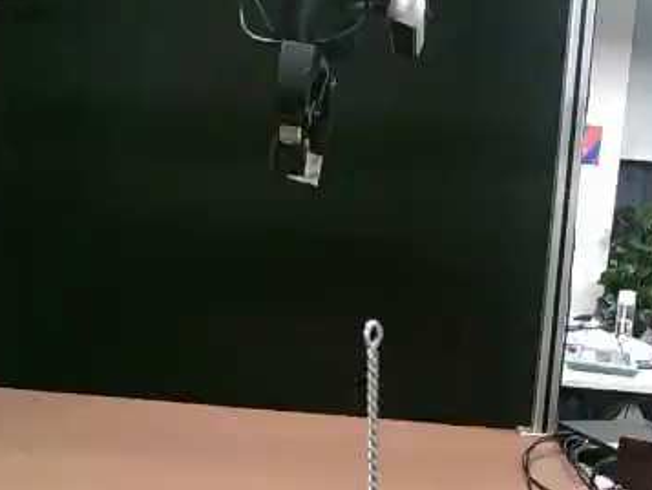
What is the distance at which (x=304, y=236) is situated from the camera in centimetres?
138.2

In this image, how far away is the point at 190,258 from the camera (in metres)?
1.415

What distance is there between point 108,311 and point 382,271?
54.3cm

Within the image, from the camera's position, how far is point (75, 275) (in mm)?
1446

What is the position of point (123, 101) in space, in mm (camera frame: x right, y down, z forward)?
(-379, -267, 1434)

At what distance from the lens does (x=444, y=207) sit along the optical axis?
52.69 inches

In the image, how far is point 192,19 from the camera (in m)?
1.416

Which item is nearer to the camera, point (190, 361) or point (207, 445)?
point (207, 445)

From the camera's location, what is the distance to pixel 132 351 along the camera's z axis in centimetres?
143.2

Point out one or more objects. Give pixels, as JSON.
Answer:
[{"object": "twisted-wire test tube brush", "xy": [371, 426]}]

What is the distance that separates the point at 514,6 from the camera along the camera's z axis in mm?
1309

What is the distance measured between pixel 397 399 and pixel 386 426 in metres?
0.065

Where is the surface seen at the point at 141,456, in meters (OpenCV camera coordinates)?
(-0.277, 0.321, 1.083)

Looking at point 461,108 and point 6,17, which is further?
point 6,17

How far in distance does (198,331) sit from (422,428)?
1.562ft

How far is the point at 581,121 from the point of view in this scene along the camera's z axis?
128.8cm

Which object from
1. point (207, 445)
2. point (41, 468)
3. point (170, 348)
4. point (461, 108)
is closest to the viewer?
point (41, 468)

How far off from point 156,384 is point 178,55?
0.633 meters
